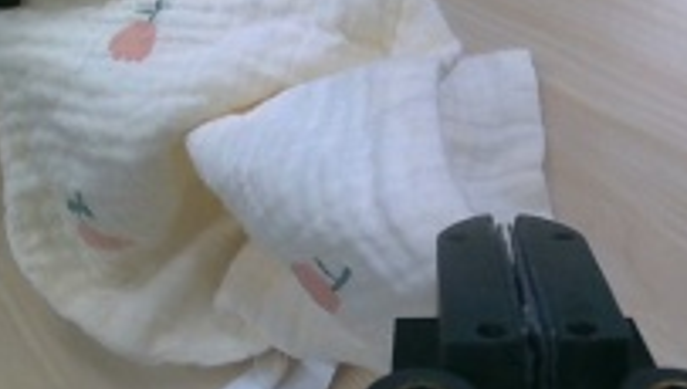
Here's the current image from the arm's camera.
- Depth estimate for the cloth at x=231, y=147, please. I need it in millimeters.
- 186 millimeters
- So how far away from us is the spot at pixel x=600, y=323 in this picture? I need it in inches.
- 3.0 inches
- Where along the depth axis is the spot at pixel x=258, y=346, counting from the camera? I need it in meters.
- 0.233 meters
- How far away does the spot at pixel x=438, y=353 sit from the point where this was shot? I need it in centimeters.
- 8.2 centimeters
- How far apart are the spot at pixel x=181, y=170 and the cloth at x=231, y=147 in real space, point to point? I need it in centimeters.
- 3.1 centimeters
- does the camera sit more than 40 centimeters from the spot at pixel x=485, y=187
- nope
